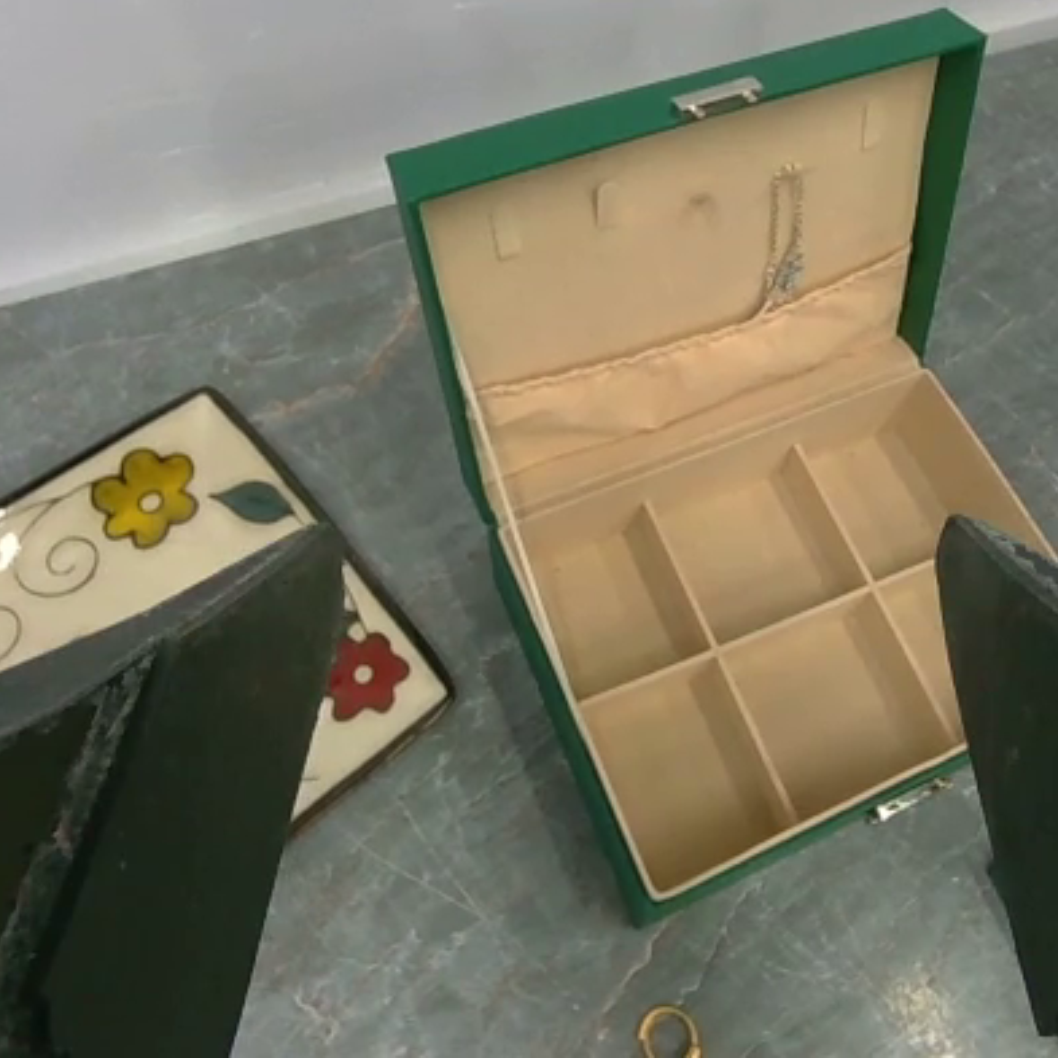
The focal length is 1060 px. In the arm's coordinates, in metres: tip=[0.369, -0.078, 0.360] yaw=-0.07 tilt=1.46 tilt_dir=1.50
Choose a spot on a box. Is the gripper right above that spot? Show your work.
Box: pixel (714, 547)
Where the gripper would land: (607, 913)
Offset right in the image ≈ 0.050 m
Offset up in the image ≈ 0.165 m
Image right, in the arm's axes = (cos(yaw), sin(yaw)) = (cos(-0.07), sin(-0.07)) = (0.998, -0.070)
Image up, in the arm's axes = (-sin(yaw), cos(yaw)) = (0.070, 0.998)
Move = offset right * image right + offset up * image up = 0.050 * (0.998, -0.070) + 0.165 * (0.070, 0.998) = (0.061, 0.161) m
New position = tip + move = (0.369, -0.078) + (0.061, 0.161) = (0.430, 0.083) m
Distance to move = sqrt(0.061^2 + 0.161^2) = 0.172 m
Lined up (within 0.02 m)? 0.172 >= 0.02, so no
